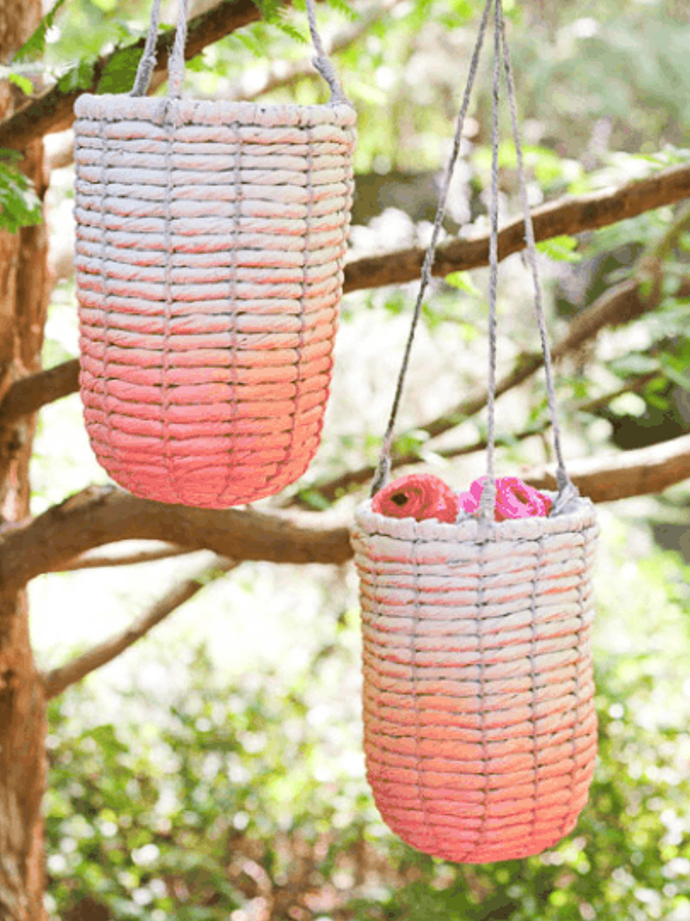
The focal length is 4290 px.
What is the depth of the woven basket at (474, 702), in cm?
298.7
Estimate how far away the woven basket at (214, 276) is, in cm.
287.5
